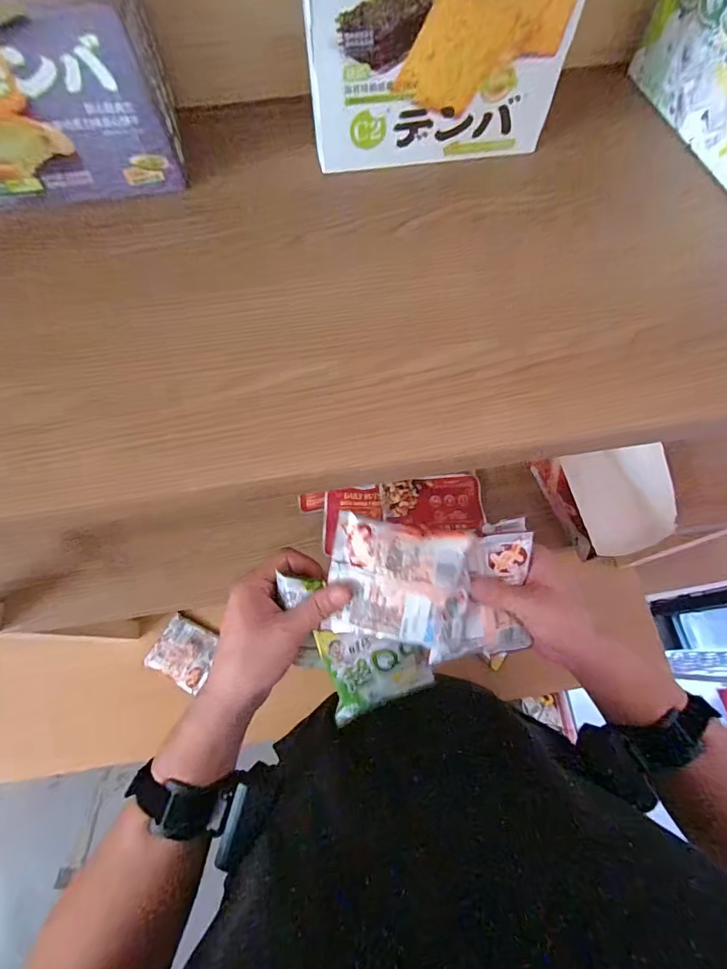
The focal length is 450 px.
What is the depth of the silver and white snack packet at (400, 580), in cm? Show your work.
Edge pixels: (328, 573), (471, 602)
True size ≈ 12.1 cm
Size in pixels = sqrt((471 - 328)^2 + (602 - 573)^2) = 146 px
Distance = focal length * true size / size in pixels = 450 * 12.1 / 146 = 37.3 cm
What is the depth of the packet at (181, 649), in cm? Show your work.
Edge pixels: (213, 629), (176, 686)
True size ≈ 12.5 cm
Size in pixels = sqrt((213 - 176)^2 + (686 - 629)^2) = 68 px
Distance = focal length * true size / size in pixels = 450 * 12.5 / 68 = 82.7 cm
